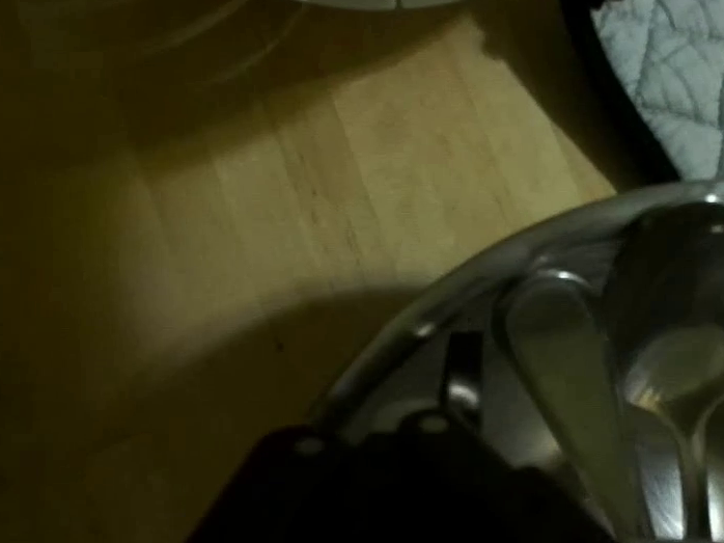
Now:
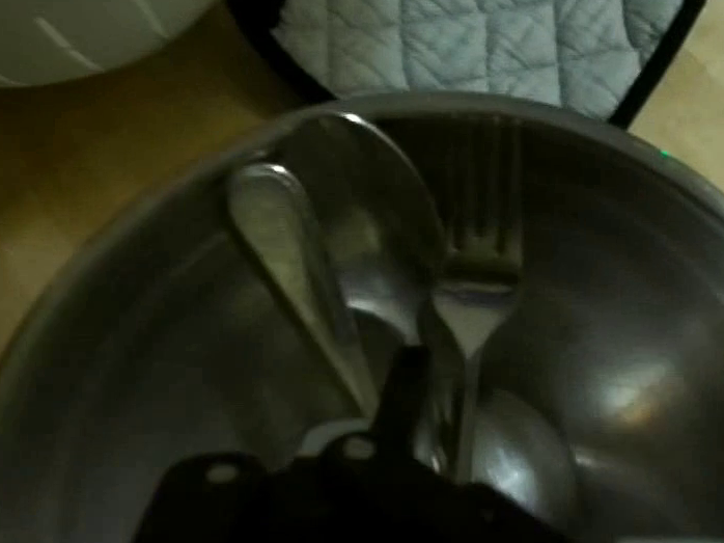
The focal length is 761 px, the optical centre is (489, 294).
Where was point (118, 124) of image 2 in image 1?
[375, 56]
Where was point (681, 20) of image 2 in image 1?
out of view
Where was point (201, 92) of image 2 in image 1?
[476, 48]
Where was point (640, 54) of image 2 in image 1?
out of view
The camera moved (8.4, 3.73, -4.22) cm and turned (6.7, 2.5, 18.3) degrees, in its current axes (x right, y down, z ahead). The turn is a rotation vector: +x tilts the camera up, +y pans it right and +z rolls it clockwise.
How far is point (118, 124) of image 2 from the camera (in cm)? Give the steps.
Match in image 1: (375, 56)
Lens distortion: small
With the camera's turn undone = (375, 56) rotated by (-6.7, -2.5, -18.3) degrees = (291, 199)
Parallax in x = 291 - 118 = 173 px
Pixels from centre = 291 - 489 = -198 px
Depth = (focal length × move right - pixels from centre × move ahead) / parallax = (761 × 8.4 - (-198) × (-4.22)) / 173 = (6392.4 - 835.56) / 173 = 5556.84 / 173 = 32.1 cm
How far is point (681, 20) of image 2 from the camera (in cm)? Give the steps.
Match in image 1: out of view, so can't triangulate
Depth ≈ 31.3 cm
